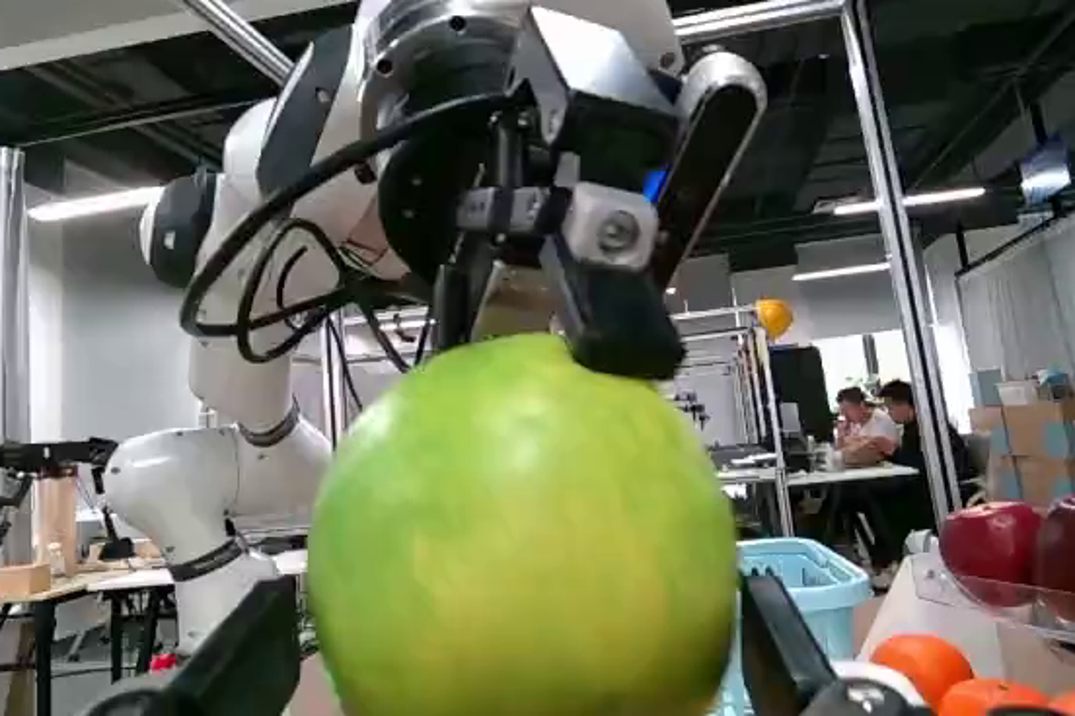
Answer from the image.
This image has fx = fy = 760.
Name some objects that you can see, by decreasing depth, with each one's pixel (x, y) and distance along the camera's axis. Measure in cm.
red apple: [992, 545], 54.4 cm
orange fruit: [931, 664], 53.7 cm

